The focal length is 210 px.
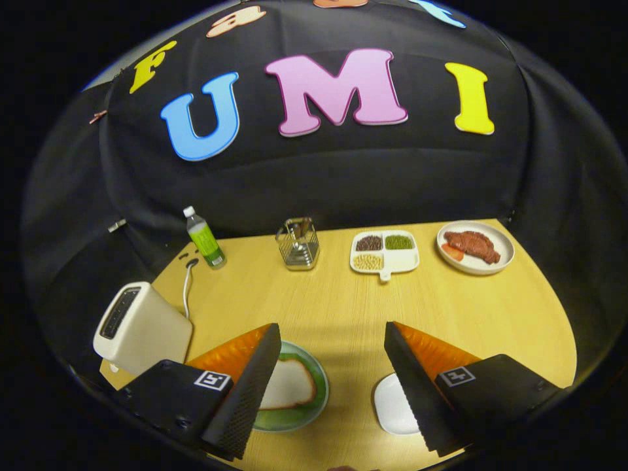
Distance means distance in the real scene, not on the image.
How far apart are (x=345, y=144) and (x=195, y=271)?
0.64m

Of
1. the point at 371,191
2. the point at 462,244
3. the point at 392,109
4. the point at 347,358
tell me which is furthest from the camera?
the point at 371,191

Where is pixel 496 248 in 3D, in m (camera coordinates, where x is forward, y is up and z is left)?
(0.382, -0.030, -0.442)

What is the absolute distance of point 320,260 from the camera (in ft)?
1.77

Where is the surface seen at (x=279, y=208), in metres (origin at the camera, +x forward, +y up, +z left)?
(0.691, 0.102, 0.113)

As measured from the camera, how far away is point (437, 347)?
90mm

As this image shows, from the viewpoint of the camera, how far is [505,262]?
0.33m

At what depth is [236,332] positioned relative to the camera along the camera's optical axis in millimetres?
368

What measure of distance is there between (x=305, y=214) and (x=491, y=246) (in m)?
0.55

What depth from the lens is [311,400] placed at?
0.22 m

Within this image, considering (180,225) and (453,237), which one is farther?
(180,225)

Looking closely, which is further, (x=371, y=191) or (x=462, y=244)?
(x=371, y=191)

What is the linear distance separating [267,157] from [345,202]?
11.24 inches

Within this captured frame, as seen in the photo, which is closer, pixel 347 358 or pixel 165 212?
pixel 347 358

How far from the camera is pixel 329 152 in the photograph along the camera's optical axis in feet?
1.86

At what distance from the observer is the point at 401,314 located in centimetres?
33.3

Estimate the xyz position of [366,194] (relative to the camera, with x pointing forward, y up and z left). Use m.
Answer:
(0.623, 0.143, -0.155)

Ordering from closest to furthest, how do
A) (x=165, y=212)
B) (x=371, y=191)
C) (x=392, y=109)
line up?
(x=392, y=109) < (x=371, y=191) < (x=165, y=212)

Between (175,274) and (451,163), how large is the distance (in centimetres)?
99.4

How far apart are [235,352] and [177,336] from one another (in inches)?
13.74

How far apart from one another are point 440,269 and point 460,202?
1.154 ft

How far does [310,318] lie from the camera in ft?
1.23

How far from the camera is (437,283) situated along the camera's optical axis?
0.37 meters
